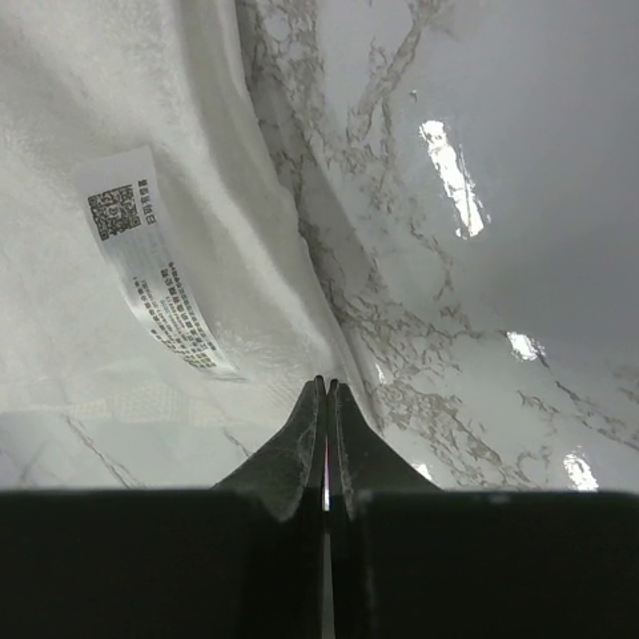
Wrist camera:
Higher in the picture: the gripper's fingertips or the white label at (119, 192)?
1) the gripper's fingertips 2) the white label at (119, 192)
2) the white label at (119, 192)

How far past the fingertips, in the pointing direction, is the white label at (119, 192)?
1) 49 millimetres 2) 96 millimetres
1) 49 millimetres

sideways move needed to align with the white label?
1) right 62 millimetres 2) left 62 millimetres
2) left 62 millimetres

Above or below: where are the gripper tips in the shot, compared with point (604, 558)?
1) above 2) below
1) above

